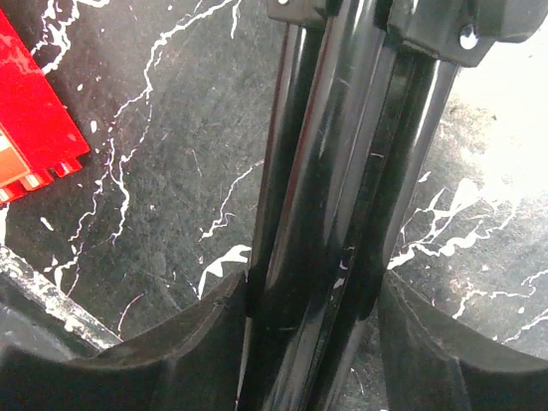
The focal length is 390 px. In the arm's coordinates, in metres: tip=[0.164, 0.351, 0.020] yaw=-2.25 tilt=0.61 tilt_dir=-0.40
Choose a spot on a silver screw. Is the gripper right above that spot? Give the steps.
Silver screw: at (464, 36)
Where the gripper would land: (314, 280)
Error right in the picture ~ 0.043 m
Error up in the picture ~ 0.079 m
Picture right, in the arm's axes = (cos(yaw), sin(yaw)) = (cos(-2.25), sin(-2.25)) = (-0.628, -0.778)
Picture up, in the arm's axes = (-sin(yaw), cos(yaw)) = (0.778, -0.628)
Move = error right * picture right + error up * picture up = 0.043 * (-0.628, -0.778) + 0.079 * (0.778, -0.628) = (0.034, -0.083) m
Target = tip + move = (0.164, 0.351) + (0.034, -0.083) = (0.198, 0.268) m
Length of the move = sqrt(0.034**2 + (-0.083)**2) = 0.090 m
Lined up (within 0.02 m)? 0.090 >= 0.02, so no
